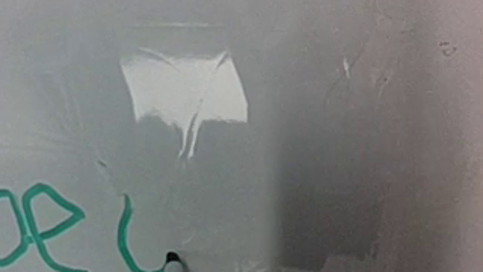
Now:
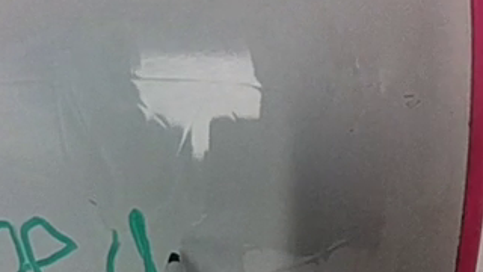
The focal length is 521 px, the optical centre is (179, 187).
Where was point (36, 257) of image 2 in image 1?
[40, 229]
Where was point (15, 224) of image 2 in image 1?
[17, 192]
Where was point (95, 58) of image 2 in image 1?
[107, 5]
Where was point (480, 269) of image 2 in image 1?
out of view
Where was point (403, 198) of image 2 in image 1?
[440, 154]
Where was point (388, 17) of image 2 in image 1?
out of view
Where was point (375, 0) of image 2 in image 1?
out of view
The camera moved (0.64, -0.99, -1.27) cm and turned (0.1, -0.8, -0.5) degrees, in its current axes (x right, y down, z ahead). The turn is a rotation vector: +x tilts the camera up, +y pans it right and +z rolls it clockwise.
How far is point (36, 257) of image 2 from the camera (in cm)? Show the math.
Same point in image 1: (40, 229)
Lens distortion: small
Without the rotation = (40, 229) rotated by (-0.1, 0.8, 0.5) degrees = (47, 229)
Disparity in y = 229 - 257 = -28 px
Pixels from centre = 229 - 187 = 42 px
Depth = (focal length * move down - pixels from centre * move ahead) / disparity = (521 * (-0.99) - 42 * (-1.27)) / (-28) = (-515.79 - (-53.34)) / (-28) = -462.45 / (-28) = 16.5 cm
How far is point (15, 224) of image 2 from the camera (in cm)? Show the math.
Same point in image 1: (17, 192)
Lens distortion: too large to triangulate
Depth ≈ 15.4 cm
